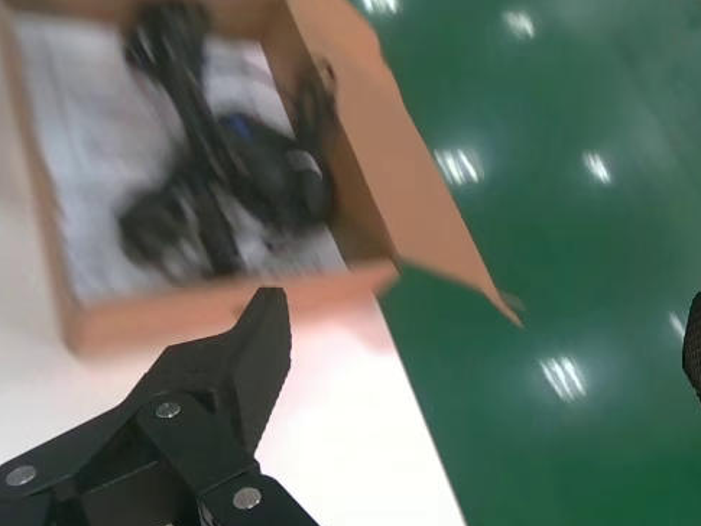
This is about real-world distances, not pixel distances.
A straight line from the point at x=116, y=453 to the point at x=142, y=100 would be 33.9 cm long.
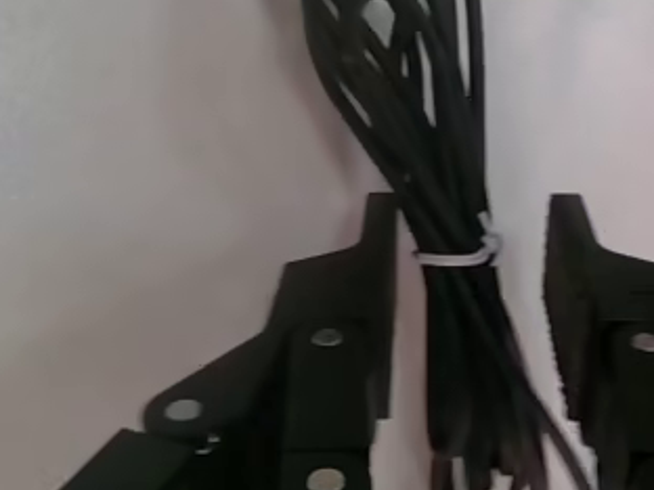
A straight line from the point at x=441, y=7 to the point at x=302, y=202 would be 4.9 cm long.
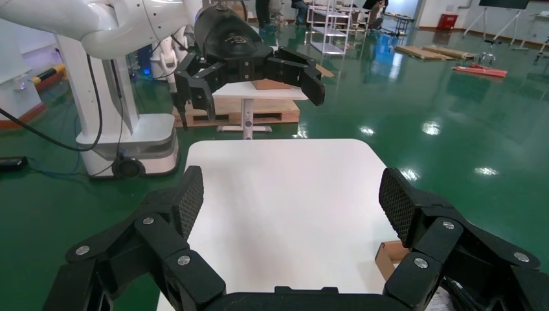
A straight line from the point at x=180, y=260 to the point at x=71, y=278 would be 2.8 cm long.
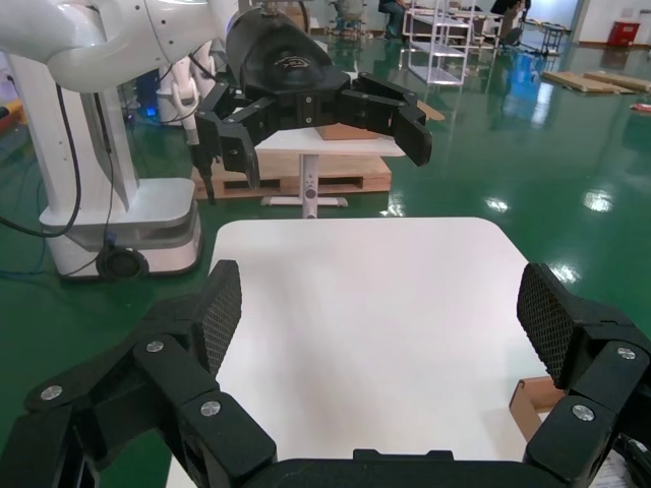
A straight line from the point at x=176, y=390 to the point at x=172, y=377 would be 0.5 cm long.
